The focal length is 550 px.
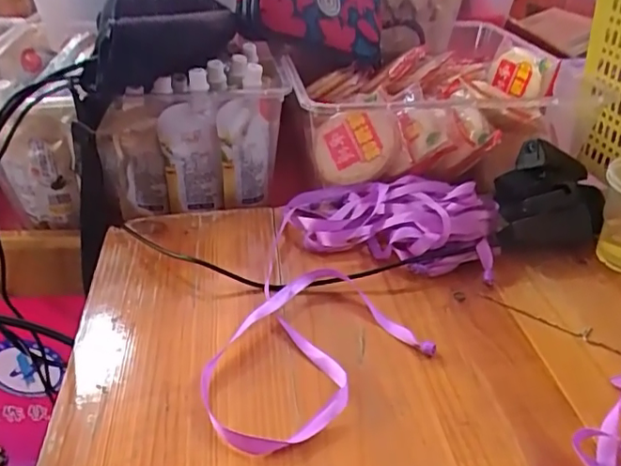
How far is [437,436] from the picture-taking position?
30.9 cm

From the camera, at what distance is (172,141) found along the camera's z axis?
1.712 ft

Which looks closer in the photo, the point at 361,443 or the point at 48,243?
the point at 361,443

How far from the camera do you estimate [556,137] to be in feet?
1.973

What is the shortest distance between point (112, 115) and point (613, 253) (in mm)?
457

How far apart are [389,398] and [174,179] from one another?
31.7cm

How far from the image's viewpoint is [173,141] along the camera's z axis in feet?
1.727

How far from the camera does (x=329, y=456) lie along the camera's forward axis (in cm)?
29.8

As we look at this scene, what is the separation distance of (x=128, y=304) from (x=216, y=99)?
0.670ft

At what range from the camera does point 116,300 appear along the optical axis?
0.414 meters

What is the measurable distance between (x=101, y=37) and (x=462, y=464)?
44.2cm

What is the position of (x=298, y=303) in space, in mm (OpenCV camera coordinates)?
(-9, 52, 400)

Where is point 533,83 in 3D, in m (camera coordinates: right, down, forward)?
(0.251, -0.169, 0.618)

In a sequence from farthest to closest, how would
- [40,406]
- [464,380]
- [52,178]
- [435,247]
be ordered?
[40,406], [52,178], [435,247], [464,380]

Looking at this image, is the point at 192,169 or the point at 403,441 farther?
the point at 192,169

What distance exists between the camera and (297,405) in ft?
1.095

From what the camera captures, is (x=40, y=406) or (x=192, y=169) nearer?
(x=192, y=169)

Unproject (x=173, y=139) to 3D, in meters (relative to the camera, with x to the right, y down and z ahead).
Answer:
(-0.133, -0.091, 0.532)

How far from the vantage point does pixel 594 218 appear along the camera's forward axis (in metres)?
0.459

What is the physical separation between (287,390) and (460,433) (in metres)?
0.104

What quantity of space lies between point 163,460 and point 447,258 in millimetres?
255

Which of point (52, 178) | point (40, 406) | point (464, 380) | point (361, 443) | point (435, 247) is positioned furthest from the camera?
point (40, 406)

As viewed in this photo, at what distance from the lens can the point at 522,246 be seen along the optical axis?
0.452 metres
